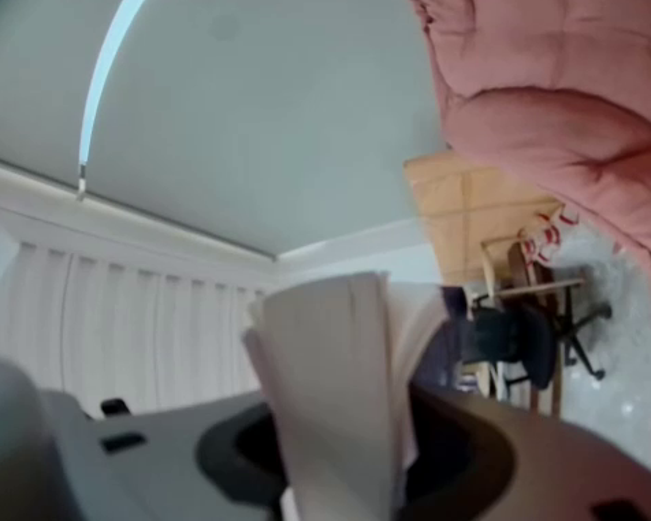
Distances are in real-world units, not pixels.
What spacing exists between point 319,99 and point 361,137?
0.245 metres

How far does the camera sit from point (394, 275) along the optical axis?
211.6 cm

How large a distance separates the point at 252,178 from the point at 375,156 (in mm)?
633

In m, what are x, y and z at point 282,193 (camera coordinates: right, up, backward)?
(-0.253, 0.390, -1.177)

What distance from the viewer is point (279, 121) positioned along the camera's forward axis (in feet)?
2.406

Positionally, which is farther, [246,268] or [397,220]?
[246,268]

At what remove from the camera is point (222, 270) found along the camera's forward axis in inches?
69.47

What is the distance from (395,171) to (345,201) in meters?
0.374

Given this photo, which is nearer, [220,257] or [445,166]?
[445,166]

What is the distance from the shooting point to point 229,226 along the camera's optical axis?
4.962 feet

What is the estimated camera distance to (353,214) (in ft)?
4.604

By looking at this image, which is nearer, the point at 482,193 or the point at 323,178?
the point at 482,193

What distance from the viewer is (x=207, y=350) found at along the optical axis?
1.660 meters

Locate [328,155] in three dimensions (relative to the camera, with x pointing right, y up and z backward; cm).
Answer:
(0.7, 49.1, -91.1)

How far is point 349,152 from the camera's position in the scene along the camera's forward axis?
2.921 ft

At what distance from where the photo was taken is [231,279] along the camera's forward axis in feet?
6.396

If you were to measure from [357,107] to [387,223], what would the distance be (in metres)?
0.969
